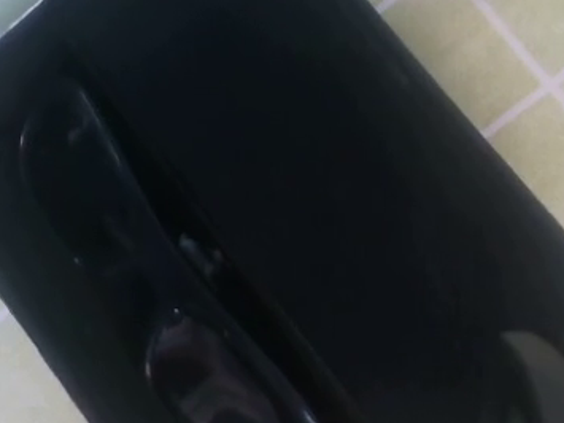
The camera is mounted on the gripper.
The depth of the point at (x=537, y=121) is 29.0cm.
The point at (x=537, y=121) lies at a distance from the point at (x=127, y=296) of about 12.9cm.
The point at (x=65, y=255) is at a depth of 27.0cm.
